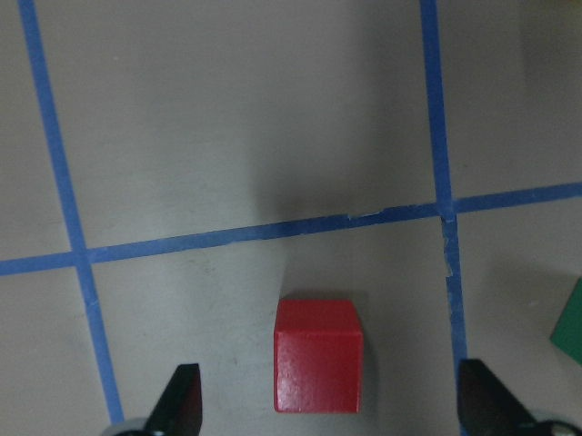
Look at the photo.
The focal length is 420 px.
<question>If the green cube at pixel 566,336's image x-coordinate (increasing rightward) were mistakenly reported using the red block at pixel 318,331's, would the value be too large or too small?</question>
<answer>too small</answer>
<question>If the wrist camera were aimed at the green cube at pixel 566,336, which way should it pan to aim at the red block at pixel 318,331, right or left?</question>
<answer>left</answer>
